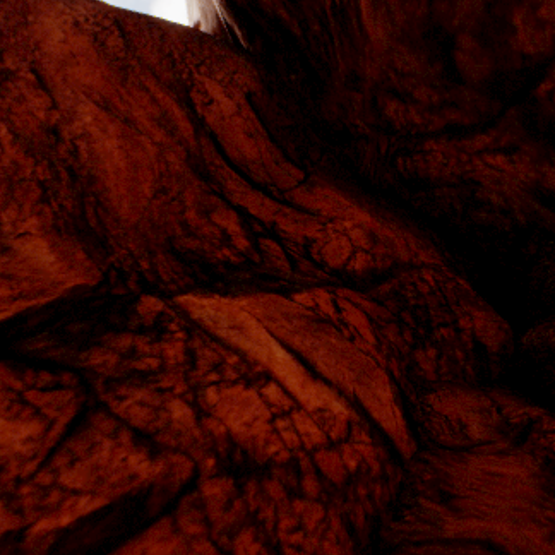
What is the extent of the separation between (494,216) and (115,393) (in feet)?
27.7

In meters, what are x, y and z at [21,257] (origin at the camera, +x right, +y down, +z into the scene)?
(-2.54, -0.18, 6.11)

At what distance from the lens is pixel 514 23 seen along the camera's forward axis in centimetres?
791

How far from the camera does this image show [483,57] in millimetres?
8387

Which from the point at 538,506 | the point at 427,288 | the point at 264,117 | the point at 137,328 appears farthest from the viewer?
the point at 264,117

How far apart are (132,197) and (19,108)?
1.81 m

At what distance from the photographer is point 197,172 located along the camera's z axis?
8.34m

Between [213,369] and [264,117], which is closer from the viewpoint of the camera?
[213,369]

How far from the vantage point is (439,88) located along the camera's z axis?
9.23m

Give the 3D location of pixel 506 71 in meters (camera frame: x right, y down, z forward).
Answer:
(3.61, -3.24, 8.27)

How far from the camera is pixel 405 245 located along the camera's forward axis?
924cm

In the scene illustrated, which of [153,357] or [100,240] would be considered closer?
[153,357]

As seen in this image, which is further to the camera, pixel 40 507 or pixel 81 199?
pixel 81 199

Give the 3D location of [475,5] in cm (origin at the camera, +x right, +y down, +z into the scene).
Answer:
(308, -419, 824)

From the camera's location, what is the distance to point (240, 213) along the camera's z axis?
794 cm

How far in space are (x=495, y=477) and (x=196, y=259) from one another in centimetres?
407

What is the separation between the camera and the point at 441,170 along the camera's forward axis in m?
10.2

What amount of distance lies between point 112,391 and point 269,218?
13.2 ft

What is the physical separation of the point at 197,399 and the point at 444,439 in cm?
287

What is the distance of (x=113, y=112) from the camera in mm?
8237

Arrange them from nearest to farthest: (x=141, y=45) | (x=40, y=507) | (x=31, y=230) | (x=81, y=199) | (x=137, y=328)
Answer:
1. (x=40, y=507)
2. (x=137, y=328)
3. (x=31, y=230)
4. (x=81, y=199)
5. (x=141, y=45)

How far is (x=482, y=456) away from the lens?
545 centimetres

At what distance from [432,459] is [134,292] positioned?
357cm
